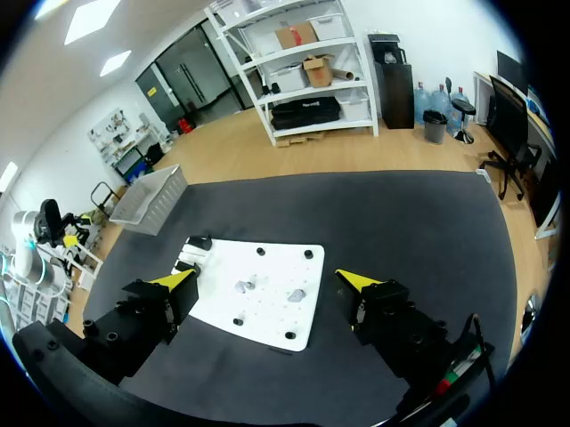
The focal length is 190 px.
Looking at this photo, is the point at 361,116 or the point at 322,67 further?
the point at 361,116

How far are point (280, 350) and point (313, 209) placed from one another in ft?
0.794

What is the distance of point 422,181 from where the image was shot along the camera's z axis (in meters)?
0.278

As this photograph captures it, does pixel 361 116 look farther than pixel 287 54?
Yes

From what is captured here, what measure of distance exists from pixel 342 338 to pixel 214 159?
2610 mm

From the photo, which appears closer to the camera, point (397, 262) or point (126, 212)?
point (397, 262)

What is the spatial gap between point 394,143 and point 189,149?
340.6 centimetres

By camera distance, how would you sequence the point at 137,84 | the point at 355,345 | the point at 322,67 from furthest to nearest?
the point at 137,84 > the point at 322,67 > the point at 355,345

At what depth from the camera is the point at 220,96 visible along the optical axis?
3.471m

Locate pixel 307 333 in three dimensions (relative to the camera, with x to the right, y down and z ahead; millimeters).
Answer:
(45, 162, 201)

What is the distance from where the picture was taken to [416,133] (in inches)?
55.57

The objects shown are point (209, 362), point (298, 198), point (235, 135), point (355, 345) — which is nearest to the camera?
point (355, 345)

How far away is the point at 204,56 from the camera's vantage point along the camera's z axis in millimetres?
2651

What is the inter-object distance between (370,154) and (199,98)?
12.342 ft

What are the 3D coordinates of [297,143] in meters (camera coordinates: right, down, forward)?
(0.270, -0.706, 1.986)

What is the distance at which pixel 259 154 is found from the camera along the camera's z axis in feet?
6.932

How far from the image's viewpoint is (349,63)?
140.6 centimetres

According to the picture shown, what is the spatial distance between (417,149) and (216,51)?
366.3cm

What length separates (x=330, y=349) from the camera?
17.9cm

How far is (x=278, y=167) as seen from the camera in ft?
5.950

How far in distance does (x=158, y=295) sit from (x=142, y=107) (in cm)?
522.1

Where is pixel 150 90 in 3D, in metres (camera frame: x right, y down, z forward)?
(-2.947, -2.857, 3.198)

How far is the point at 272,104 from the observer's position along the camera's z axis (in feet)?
6.837
